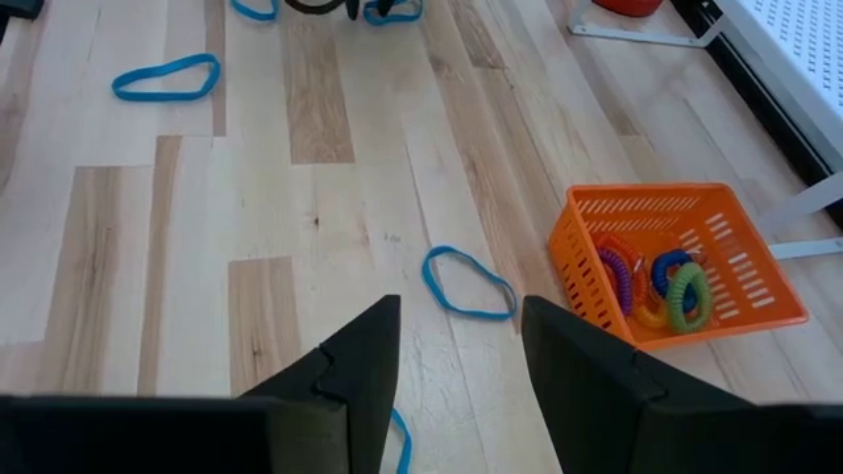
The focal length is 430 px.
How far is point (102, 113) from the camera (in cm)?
28.9
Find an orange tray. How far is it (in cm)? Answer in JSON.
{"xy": [665, 216], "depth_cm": 34.2}
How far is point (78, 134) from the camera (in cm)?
27.8
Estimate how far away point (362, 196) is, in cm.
31.1
